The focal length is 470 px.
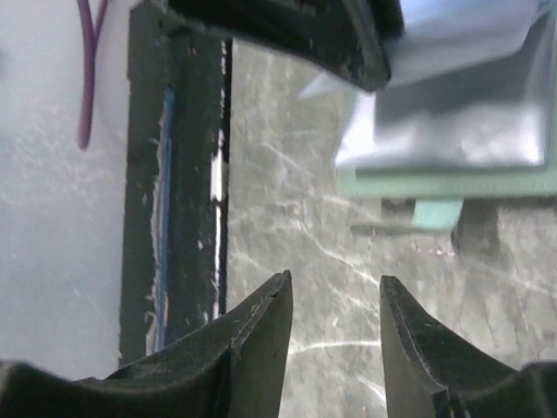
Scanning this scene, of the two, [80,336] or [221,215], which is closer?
[221,215]

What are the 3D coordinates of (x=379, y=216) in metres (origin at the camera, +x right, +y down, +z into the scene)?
(0.052, 0.004, 0.237)

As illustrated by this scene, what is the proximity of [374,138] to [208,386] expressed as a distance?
17.8 cm

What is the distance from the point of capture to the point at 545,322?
0.174 meters

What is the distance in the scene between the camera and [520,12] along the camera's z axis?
184 millimetres

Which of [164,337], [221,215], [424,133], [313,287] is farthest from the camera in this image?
[164,337]

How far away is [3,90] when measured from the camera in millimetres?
662

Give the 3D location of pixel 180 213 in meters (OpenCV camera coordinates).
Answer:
(-0.070, 0.004, 0.359)

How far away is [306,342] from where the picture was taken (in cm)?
26.2

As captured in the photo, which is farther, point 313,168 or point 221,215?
point 221,215

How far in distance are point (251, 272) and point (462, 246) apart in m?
0.141

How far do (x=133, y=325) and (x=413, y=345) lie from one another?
0.331 metres

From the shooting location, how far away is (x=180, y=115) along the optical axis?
372mm

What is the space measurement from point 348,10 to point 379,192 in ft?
0.312

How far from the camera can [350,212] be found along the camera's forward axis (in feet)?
0.822

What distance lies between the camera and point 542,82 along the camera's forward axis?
0.578 ft

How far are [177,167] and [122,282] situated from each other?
0.106m

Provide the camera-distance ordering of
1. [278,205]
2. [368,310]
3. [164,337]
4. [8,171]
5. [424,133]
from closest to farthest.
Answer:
[424,133] → [368,310] → [278,205] → [164,337] → [8,171]

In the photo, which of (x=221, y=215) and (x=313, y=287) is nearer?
(x=313, y=287)

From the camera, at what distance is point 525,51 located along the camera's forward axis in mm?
181

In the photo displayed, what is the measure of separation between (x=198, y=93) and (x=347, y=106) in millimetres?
140

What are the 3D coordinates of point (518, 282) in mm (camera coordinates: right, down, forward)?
(99, 30, 183)

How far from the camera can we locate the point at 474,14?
0.195 m
